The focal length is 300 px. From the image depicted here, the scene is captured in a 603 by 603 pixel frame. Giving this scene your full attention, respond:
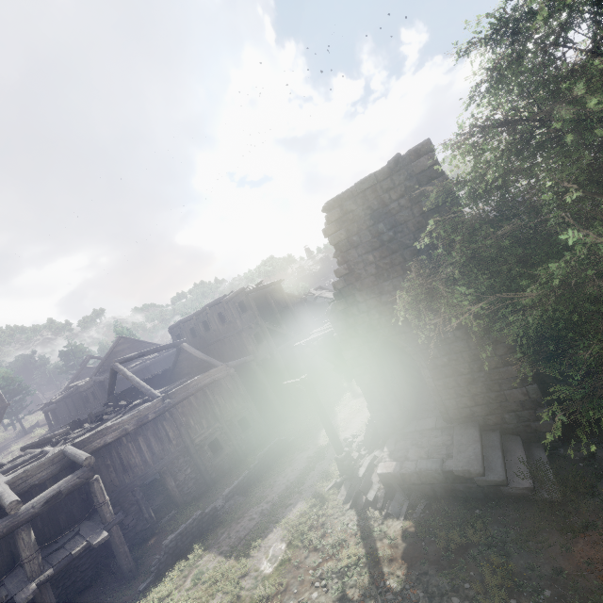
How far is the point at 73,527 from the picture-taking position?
1247 cm

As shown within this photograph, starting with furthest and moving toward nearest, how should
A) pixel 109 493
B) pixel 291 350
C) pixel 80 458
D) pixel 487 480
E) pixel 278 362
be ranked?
1. pixel 291 350
2. pixel 278 362
3. pixel 109 493
4. pixel 80 458
5. pixel 487 480

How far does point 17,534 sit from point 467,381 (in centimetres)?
1640

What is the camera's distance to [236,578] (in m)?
9.57

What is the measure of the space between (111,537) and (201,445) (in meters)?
6.05

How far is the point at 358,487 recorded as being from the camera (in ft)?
37.7

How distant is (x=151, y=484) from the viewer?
19.7 metres

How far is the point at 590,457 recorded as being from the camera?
9.20 m

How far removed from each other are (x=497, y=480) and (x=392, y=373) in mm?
4906

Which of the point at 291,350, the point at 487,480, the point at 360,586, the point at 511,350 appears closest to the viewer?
the point at 360,586

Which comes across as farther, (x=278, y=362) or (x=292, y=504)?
(x=278, y=362)

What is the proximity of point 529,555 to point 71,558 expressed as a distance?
14.6 m

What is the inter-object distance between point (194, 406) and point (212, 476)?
161 inches

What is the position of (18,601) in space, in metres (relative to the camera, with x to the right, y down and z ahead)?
(-8.76, 9.28, 9.33)

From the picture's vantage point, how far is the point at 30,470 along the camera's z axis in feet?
40.9

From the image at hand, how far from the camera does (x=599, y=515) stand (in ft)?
24.4

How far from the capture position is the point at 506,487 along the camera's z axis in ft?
29.0

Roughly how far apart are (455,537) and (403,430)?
14.6 feet

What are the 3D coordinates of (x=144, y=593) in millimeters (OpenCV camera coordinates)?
(-5626, 10458, 10812)

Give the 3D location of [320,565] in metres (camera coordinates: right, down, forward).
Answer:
(0.58, 7.94, 9.06)

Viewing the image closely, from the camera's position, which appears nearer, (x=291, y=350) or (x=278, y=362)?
(x=278, y=362)

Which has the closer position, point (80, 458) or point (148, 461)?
point (80, 458)

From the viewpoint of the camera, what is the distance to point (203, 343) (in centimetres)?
2625
